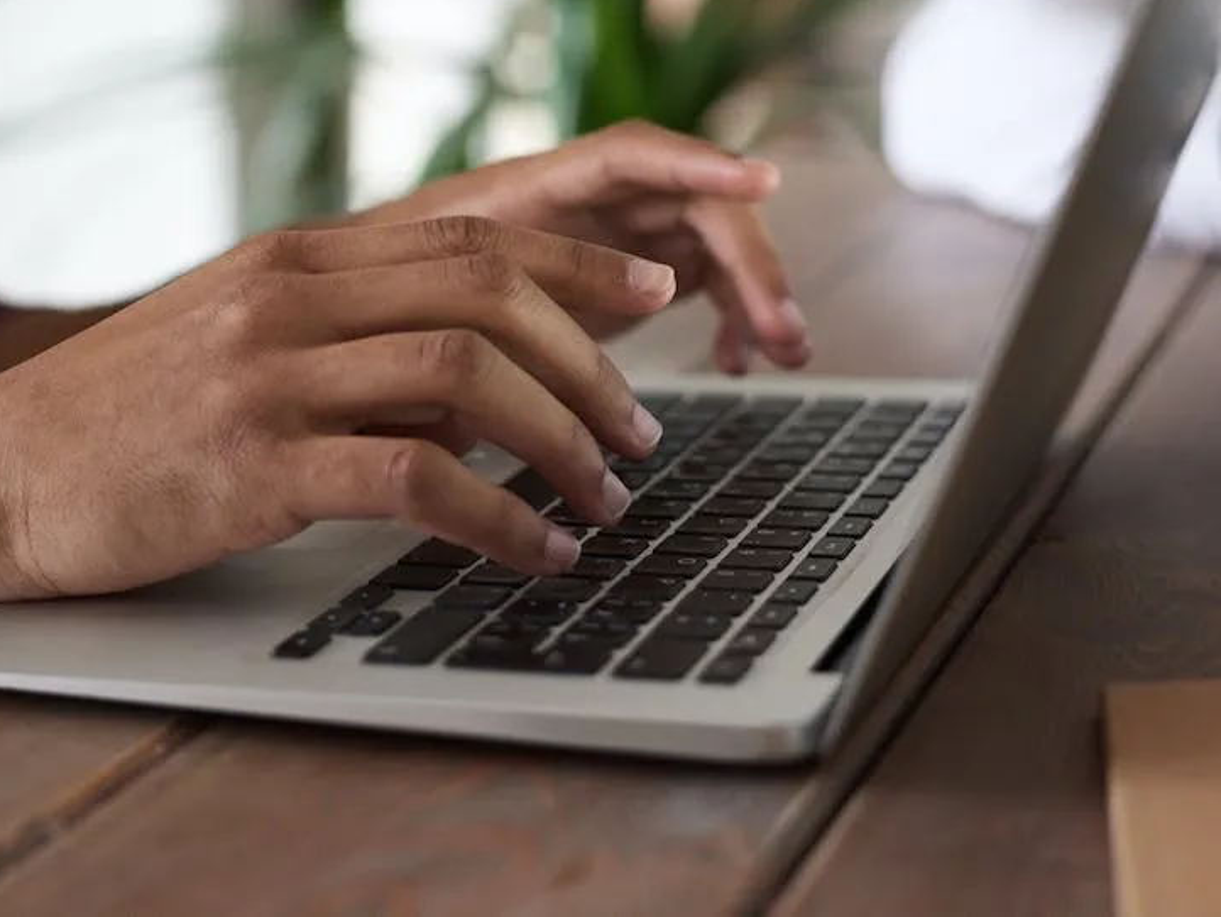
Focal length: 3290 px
Let me know the depth of the laptop keyboard. [m] Answer in JSON.
=> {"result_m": 0.915}
